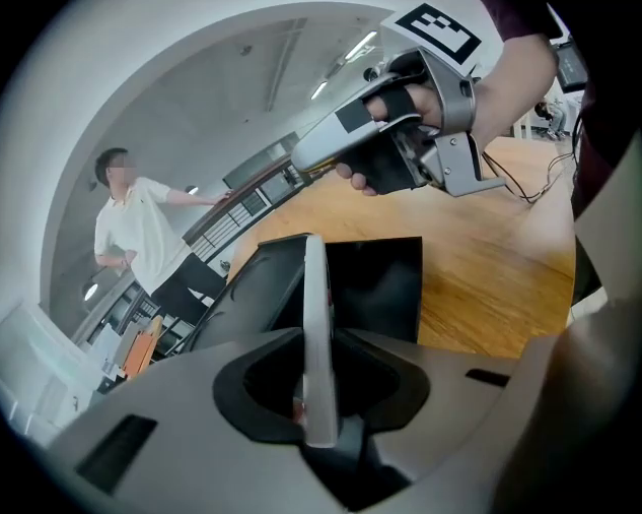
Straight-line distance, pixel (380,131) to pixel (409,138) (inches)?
1.5 in
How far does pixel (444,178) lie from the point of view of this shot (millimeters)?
97 mm
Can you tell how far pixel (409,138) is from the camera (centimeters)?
9.9 cm
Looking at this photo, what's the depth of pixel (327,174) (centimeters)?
89.5 cm
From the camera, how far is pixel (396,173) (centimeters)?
12.6 cm
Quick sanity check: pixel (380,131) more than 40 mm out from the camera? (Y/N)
Y
